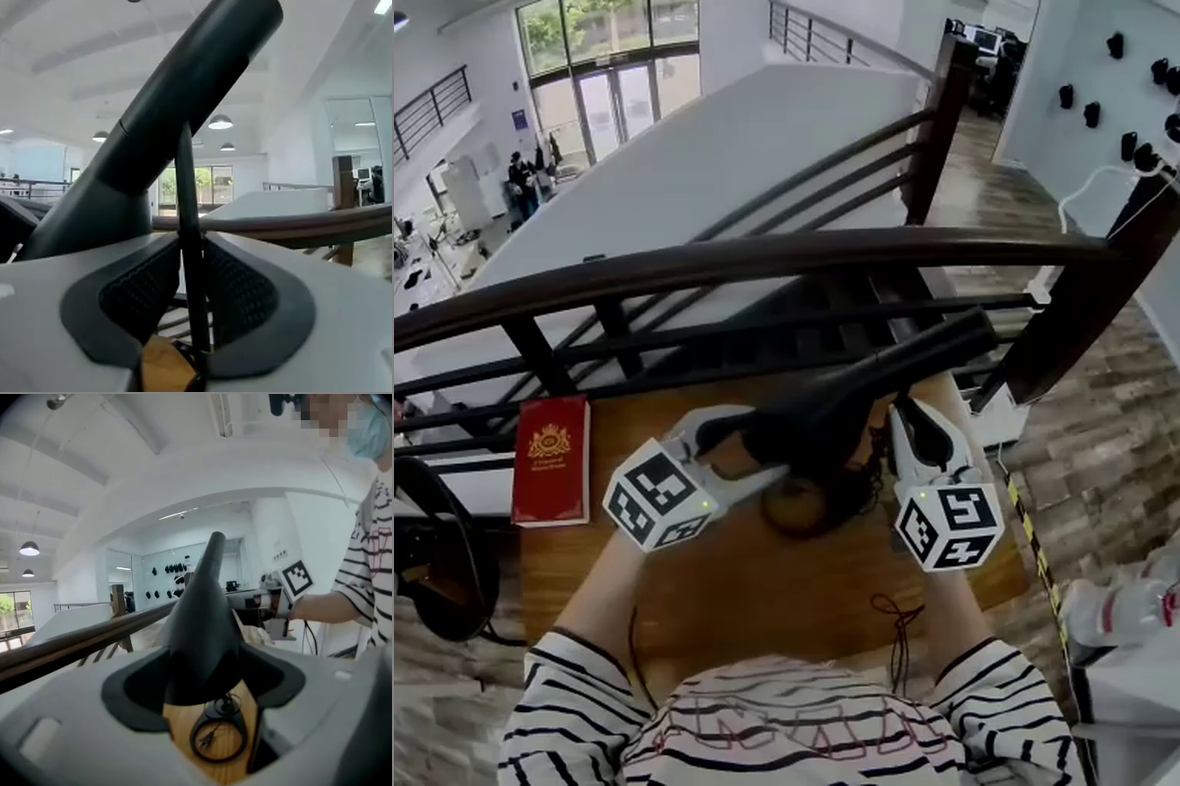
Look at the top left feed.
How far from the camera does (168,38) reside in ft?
9.233

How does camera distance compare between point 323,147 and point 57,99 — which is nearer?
point 323,147

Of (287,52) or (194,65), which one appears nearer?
(194,65)

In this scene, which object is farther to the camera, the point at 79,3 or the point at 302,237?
the point at 79,3

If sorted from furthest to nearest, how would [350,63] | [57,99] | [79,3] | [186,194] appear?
[57,99] → [350,63] → [79,3] → [186,194]

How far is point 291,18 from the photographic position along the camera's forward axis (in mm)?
1742

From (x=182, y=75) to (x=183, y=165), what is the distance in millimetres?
54

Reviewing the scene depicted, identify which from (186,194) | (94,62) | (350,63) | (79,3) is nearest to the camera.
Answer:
(186,194)

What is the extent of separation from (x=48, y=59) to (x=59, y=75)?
62.5 cm

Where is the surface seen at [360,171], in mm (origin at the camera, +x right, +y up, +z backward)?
(4089, 357, -3942)

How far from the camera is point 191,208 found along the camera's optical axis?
12.0 cm

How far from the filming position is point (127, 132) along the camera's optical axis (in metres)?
0.115

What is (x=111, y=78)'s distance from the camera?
399.6 cm

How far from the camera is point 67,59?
3034 millimetres

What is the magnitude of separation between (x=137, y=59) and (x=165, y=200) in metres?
4.401

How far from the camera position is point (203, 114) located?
116 millimetres

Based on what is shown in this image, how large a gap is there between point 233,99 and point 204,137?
1.661 m

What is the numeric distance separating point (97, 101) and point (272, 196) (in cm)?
542.9

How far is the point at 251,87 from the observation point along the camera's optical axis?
171.36 inches

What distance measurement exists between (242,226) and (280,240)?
0.333ft

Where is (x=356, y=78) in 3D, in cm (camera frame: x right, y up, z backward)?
(288.0, 183.8, -232.2)

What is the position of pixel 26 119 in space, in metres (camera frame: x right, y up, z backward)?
(-5.106, 1.928, -4.219)

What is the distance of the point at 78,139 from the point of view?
5505 millimetres
